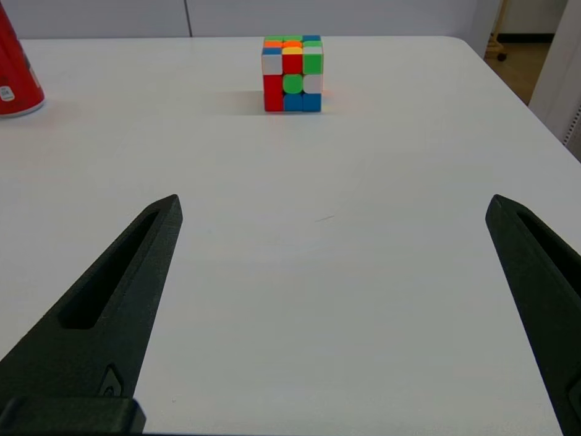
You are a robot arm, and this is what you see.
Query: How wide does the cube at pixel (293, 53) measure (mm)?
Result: Somewhere near 61 millimeters.
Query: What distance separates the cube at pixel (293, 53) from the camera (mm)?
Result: Approximately 395 millimeters.
